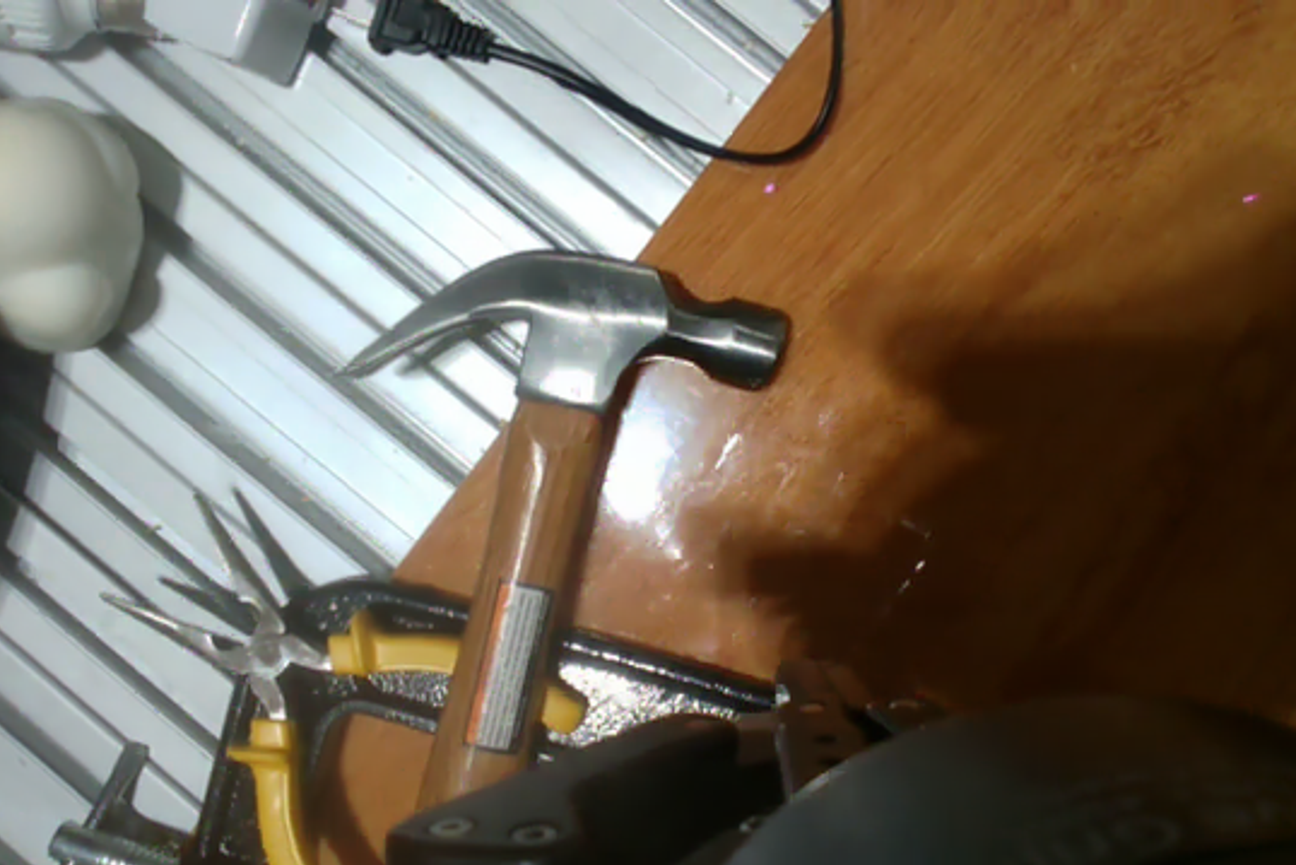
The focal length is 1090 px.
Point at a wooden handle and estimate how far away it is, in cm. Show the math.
Location: (538, 528)
Opposite edges: (473, 603), (551, 621)
Span in the image = sqrt((551 - 473)^2 + (621 - 603)^2) = 80 px
True span: about 2.6 cm
Distance from the camera = focal length * true span / span in the image = 1090 * 2.6 / 80 = 35.4 cm
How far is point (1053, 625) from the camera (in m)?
0.382
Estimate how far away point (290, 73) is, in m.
0.402
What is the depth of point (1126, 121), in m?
0.375
